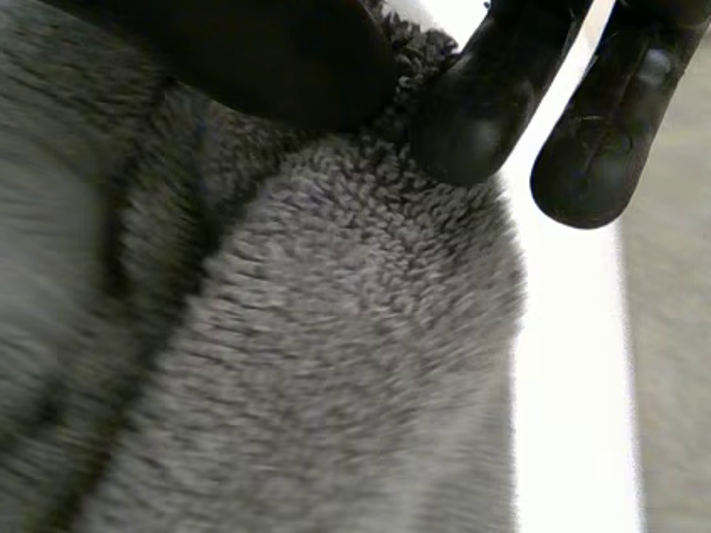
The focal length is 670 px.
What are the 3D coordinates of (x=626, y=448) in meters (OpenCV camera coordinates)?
(0.251, 0.168, 0.614)

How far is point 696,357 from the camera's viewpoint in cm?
66.2

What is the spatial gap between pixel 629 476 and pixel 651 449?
0.060 m

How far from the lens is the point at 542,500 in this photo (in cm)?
40.1

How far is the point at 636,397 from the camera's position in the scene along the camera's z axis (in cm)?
67.7

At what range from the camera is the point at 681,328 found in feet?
2.238

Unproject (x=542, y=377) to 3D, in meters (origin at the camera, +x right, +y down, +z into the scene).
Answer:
(0.122, 0.072, 0.435)

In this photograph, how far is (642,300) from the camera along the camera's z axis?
71.6 centimetres

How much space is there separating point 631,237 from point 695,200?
8.0 centimetres

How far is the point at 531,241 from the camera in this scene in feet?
1.517

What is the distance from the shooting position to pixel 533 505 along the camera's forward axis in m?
0.386

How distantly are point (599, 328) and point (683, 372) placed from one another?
0.137 metres

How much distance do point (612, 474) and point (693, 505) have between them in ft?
0.406

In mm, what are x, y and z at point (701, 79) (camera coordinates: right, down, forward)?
(424, -228, 784)

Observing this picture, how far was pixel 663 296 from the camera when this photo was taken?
705 mm

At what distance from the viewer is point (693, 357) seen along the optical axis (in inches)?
26.15
